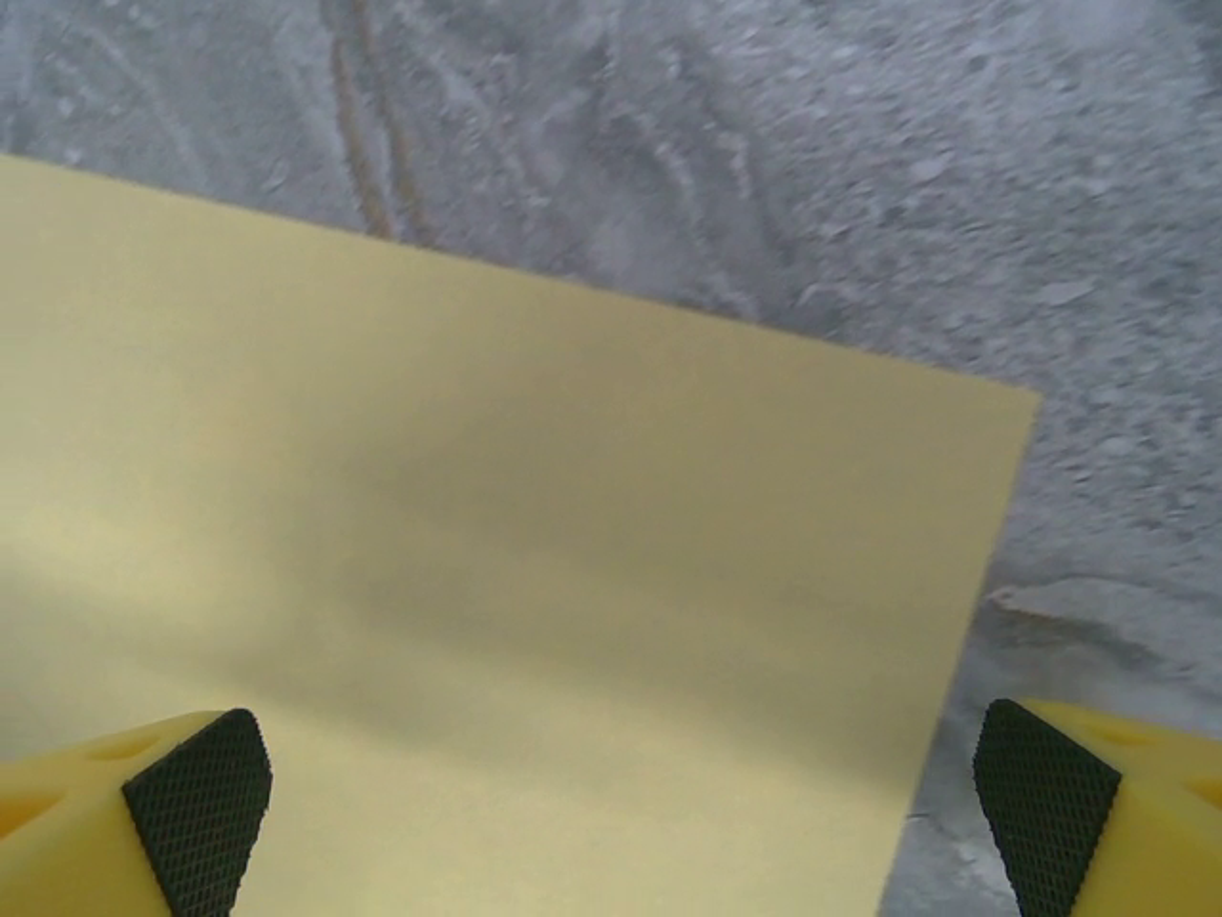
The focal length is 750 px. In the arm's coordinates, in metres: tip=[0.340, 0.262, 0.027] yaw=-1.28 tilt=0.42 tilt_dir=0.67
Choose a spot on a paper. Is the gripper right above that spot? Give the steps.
Paper: pixel (499, 612)
Spot straight below the gripper: (635, 703)
Error right in the image ≈ -0.019 m
Error up in the image ≈ 0.013 m
Image right, in the arm's axes = (cos(yaw), sin(yaw)) = (cos(-1.28), sin(-1.28)) = (0.287, -0.958)
Image up, in the arm's axes = (-sin(yaw), cos(yaw)) = (0.958, 0.287)
Move = error right · image right + error up · image up = -0.019 · (0.287, -0.958) + 0.013 · (0.958, 0.287) = (0.007, 0.022) m
New position = tip + move = (0.340, 0.262) + (0.007, 0.022) = (0.347, 0.284) m
Length of the move = √(0.007² + 0.022²) = 0.023 m
Lined up (within 0.02 m)? 0.023 ≥ 0.02, so no
